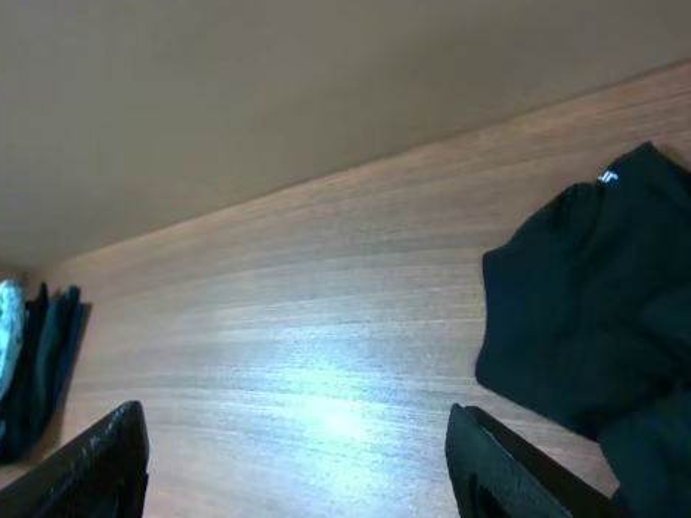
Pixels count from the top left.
the black garment @ 635,276 sideways distance from gripper	Right by 7.4 inches
the black garment @ 635,276 forward offset from fingertips along the approach axis	6.8 inches
